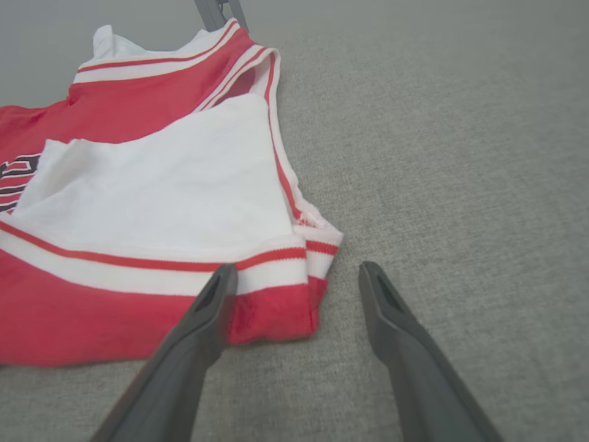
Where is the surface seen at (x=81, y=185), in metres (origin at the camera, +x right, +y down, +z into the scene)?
(-0.106, -0.018, 0.151)

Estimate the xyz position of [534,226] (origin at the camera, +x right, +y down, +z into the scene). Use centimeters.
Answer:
(8.0, 0.2, 10.0)

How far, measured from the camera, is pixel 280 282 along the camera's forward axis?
0.317 feet

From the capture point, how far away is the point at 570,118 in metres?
0.127

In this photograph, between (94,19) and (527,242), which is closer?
(527,242)

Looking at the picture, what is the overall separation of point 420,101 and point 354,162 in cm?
5.2

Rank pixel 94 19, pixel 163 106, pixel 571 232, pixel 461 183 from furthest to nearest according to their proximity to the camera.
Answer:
pixel 94 19 → pixel 163 106 → pixel 461 183 → pixel 571 232

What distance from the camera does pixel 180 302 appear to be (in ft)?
0.342

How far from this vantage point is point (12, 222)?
0.446ft

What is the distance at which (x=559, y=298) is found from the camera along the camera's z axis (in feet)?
0.278

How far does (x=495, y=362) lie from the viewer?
0.079 m

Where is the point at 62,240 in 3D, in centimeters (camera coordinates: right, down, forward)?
(-10.3, 0.9, 13.2)

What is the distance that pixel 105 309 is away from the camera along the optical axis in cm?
10.9

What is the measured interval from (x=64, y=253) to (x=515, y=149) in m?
0.192

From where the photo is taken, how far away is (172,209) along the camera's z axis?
0.432ft

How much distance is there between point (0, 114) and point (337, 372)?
1.070ft

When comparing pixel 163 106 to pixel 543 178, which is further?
pixel 163 106

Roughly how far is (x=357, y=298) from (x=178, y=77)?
0.676ft

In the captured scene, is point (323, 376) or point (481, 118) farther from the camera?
point (481, 118)

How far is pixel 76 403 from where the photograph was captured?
97 millimetres

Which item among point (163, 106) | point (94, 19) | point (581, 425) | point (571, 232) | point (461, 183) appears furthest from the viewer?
point (94, 19)

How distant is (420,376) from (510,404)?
32 millimetres

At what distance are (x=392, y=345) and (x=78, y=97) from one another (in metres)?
0.292
